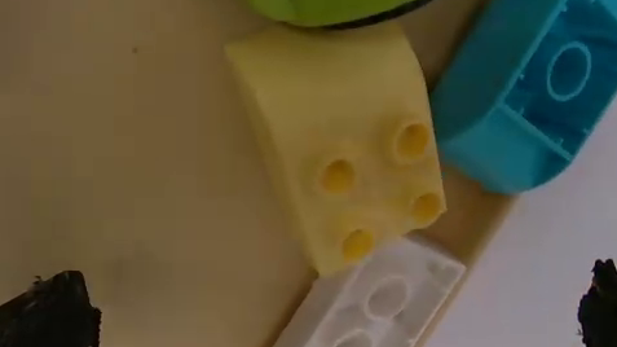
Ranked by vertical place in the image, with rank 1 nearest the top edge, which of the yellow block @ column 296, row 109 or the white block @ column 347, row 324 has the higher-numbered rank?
The white block
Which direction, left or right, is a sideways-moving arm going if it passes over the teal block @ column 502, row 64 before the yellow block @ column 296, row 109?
Left
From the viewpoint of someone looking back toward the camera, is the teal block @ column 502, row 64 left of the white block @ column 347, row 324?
Yes
